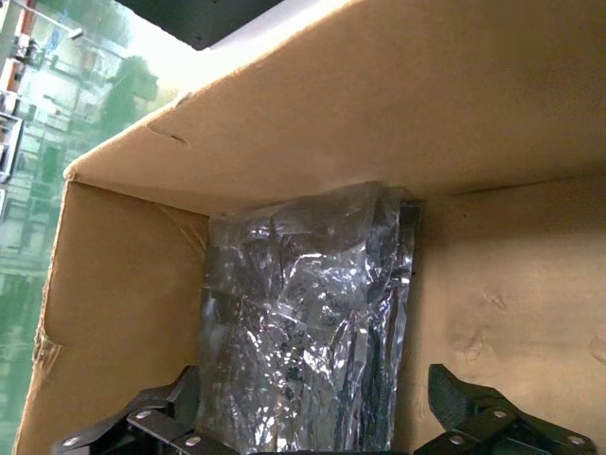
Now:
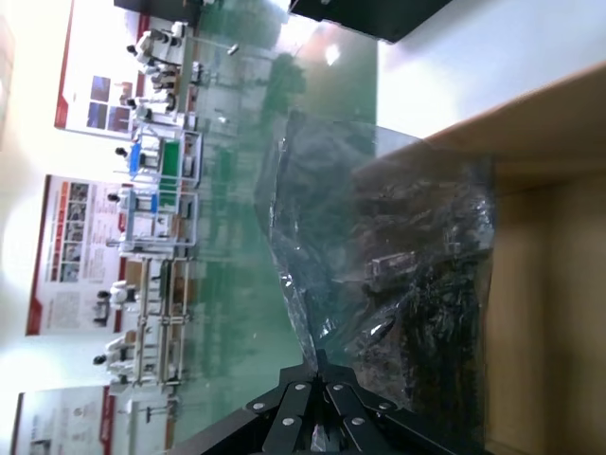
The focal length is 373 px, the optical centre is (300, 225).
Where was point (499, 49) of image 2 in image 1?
hidden
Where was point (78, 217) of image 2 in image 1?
out of view
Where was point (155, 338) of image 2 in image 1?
out of view
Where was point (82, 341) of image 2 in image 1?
out of view
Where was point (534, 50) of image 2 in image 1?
hidden
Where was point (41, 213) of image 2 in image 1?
out of view
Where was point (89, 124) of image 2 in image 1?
out of view
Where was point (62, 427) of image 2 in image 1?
out of view
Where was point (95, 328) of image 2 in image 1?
out of view
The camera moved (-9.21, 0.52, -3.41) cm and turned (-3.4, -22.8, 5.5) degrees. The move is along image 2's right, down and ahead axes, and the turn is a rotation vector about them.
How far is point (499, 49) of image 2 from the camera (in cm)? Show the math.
Match in image 1: hidden, so can't triangulate
Depth: about 39.6 cm
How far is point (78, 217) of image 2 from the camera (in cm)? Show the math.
Match in image 1: out of view, so can't triangulate
Depth: about 645.7 cm
